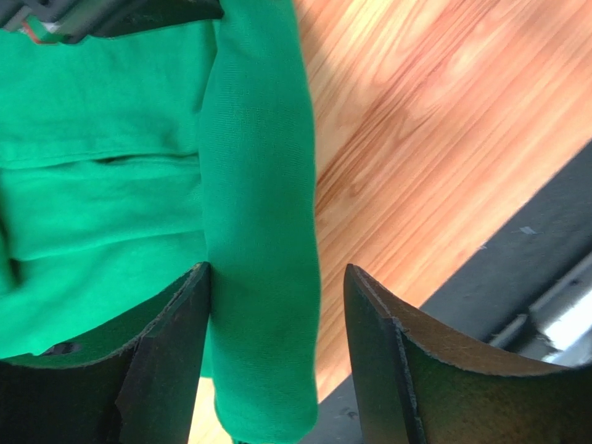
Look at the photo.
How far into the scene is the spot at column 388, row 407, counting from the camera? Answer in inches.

3.5 in.

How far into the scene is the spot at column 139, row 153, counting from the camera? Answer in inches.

7.2 in.

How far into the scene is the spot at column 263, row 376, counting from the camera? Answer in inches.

5.5 in.

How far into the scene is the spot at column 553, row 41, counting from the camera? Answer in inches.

5.9 in.

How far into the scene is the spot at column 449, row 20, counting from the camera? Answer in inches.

6.1 in.

